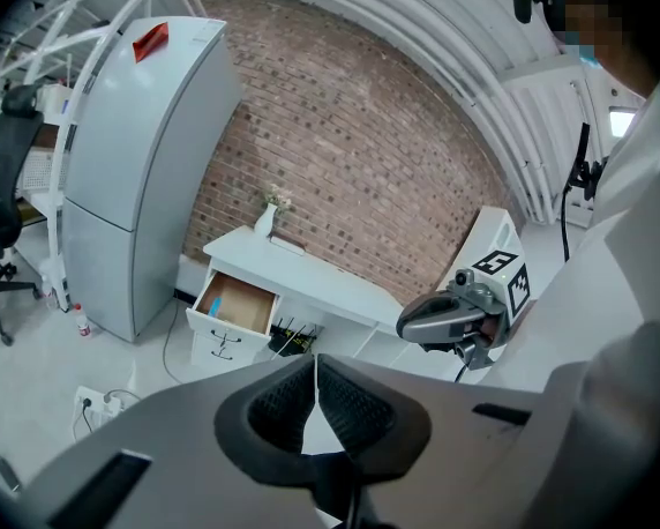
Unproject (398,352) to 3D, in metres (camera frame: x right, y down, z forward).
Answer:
(0.476, 0.597, 1.081)

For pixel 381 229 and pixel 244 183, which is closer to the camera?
pixel 244 183

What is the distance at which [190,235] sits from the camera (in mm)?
1063

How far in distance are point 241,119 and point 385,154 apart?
1051mm

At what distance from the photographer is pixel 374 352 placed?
122.0 cm

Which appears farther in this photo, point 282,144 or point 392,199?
point 392,199

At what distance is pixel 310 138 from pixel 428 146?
989mm

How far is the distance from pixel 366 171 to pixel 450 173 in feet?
2.887

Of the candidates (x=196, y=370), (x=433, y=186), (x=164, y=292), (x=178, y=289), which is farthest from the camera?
(x=433, y=186)

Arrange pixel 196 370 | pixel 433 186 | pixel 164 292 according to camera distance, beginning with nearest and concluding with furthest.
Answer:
pixel 196 370, pixel 164 292, pixel 433 186

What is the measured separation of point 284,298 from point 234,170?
98.5 centimetres

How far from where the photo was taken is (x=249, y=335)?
57.5 centimetres

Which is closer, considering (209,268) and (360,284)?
(209,268)

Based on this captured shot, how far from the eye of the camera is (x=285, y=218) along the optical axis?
47.21 inches

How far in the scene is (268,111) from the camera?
916 mm

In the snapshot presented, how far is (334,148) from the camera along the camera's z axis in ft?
3.617

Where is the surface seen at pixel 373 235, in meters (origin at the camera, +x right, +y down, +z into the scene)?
(0.353, -0.241, 1.408)

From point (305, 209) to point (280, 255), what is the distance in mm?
437

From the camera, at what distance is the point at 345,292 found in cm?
98.2

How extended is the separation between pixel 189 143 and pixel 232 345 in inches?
41.32

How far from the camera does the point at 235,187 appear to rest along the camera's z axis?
1044mm

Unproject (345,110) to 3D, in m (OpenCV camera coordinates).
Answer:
(0.127, -1.092, 1.021)

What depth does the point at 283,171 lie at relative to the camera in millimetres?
1083
